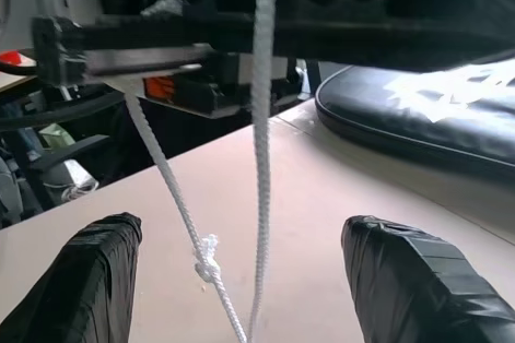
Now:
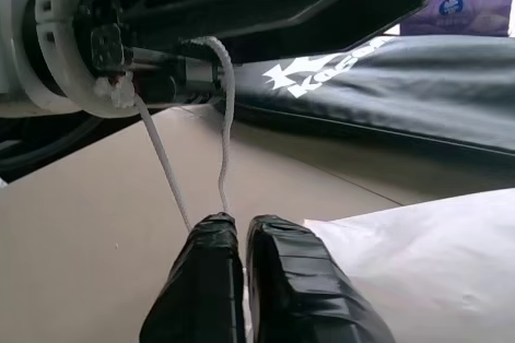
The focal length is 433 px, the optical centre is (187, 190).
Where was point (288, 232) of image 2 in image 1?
on the gripper
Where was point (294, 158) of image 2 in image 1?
[426, 199]
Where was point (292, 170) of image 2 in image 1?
[424, 216]
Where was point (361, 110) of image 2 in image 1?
out of view
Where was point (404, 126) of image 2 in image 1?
out of view
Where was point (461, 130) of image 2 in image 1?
out of view
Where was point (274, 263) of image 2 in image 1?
on the gripper
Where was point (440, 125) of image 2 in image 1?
out of view
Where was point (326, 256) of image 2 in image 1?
on the gripper
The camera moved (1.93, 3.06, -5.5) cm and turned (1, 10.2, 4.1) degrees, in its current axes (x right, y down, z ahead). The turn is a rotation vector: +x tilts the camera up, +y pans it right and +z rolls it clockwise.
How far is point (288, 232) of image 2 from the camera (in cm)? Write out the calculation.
In image 1: it moves with the camera, so can't triangulate
Estimated depth ~ 8.0 cm
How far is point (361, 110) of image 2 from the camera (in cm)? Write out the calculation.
In image 1: out of view, so can't triangulate
Estimated depth ~ 35.2 cm
